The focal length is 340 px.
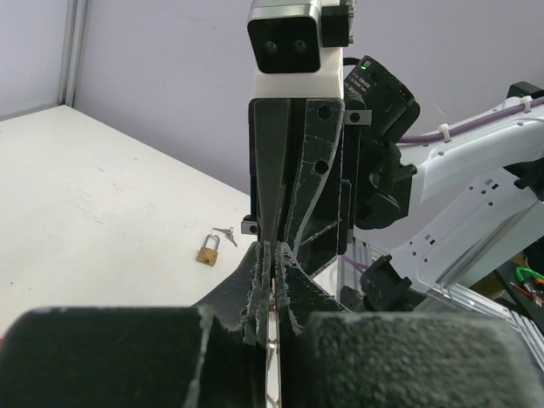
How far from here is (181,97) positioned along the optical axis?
769mm

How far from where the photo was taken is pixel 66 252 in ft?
1.513

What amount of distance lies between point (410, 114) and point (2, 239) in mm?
503

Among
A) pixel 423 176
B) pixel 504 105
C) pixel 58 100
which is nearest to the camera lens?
pixel 423 176

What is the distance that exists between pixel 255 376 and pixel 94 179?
640mm

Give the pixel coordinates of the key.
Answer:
(274, 345)

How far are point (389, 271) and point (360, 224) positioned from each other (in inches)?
7.69

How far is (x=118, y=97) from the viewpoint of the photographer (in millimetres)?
794

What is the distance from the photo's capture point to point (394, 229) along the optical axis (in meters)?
0.822

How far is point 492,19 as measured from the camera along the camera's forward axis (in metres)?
0.606

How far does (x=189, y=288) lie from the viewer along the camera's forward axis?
49.9 centimetres

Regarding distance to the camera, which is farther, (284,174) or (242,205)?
(242,205)

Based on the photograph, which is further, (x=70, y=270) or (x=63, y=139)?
(x=63, y=139)

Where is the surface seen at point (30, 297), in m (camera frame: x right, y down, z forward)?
(-0.280, 0.108, 0.391)

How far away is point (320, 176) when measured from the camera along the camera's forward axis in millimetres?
191

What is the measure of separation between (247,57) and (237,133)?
16.3 centimetres

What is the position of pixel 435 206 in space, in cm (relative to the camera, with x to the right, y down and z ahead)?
(37.2, 0.6, 77.5)

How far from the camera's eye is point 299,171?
19.4 cm
